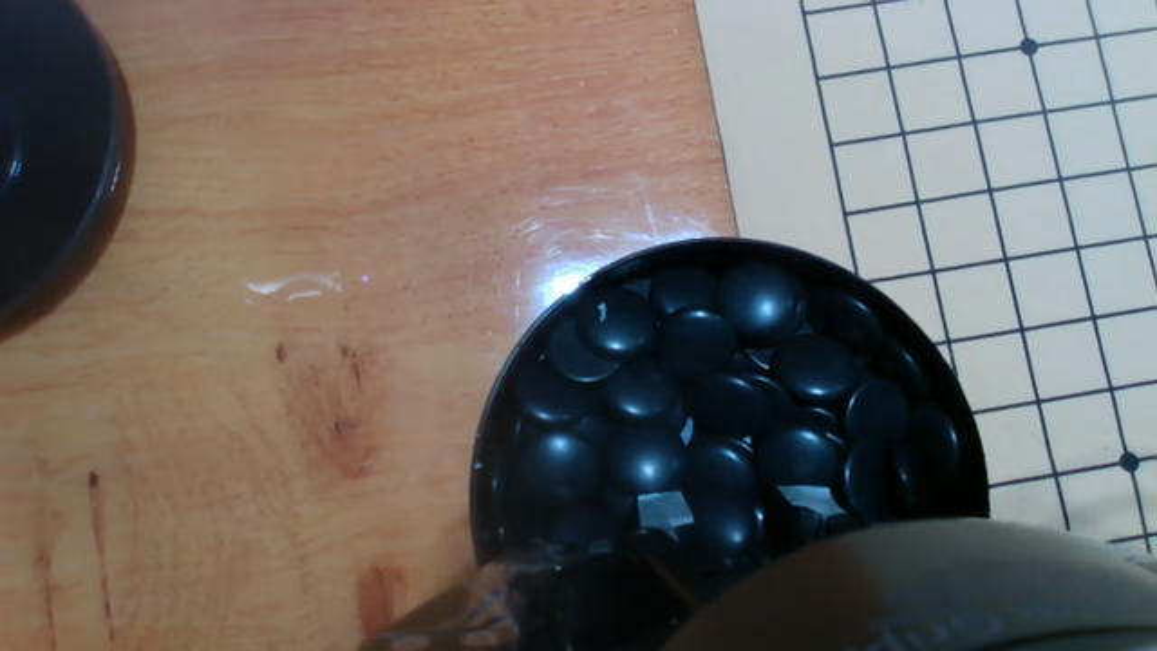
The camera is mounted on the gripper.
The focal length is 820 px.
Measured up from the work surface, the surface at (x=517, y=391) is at 39 mm.
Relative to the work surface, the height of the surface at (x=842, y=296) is 41 mm.
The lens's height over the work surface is 253 mm.
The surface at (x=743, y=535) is 35 mm above the work surface.
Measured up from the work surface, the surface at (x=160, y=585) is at 0 mm.
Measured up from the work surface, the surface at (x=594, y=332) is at 37 mm.
